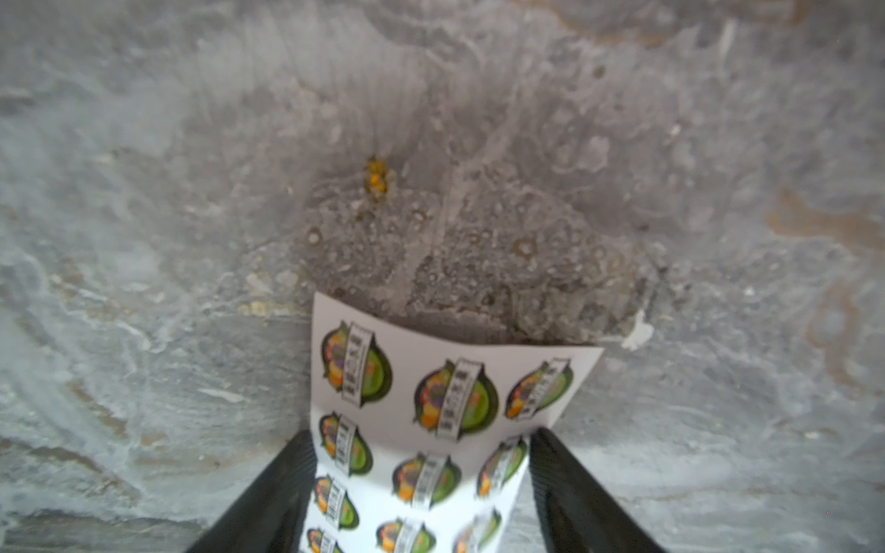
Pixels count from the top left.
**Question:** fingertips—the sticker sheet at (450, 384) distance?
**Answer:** approx. 3.4cm

